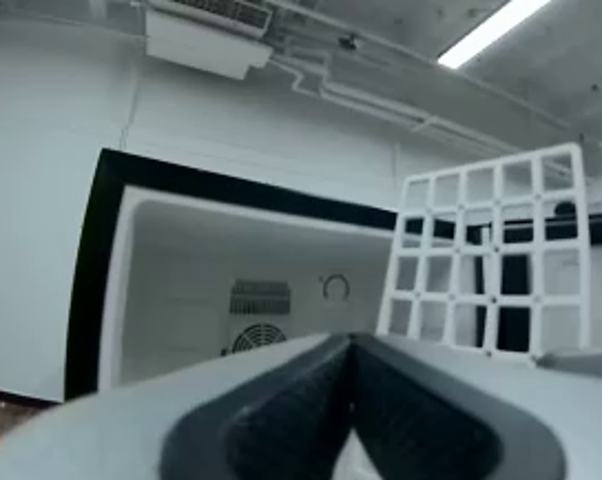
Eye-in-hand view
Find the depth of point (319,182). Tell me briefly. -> The photo places point (319,182) at a depth of 3.19 meters.
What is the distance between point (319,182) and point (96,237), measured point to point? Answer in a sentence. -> The direct distance between point (319,182) and point (96,237) works out to 3.05 meters.
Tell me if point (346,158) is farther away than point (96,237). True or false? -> True.
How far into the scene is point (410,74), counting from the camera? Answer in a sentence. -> From the look of it, point (410,74) is 3.17 meters from the camera.
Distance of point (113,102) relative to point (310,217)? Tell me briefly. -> The 3D distance between point (310,217) and point (113,102) comes to 3.02 meters.
